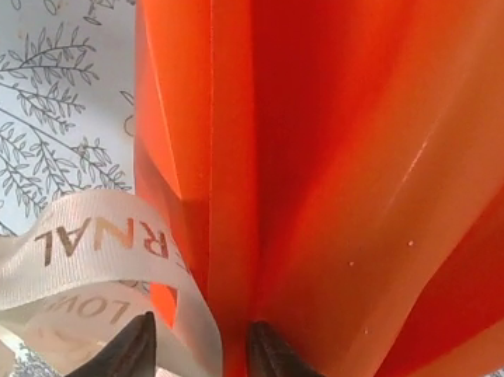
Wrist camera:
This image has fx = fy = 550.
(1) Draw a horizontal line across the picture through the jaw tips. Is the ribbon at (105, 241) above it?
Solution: Yes
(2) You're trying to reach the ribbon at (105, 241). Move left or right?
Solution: Left
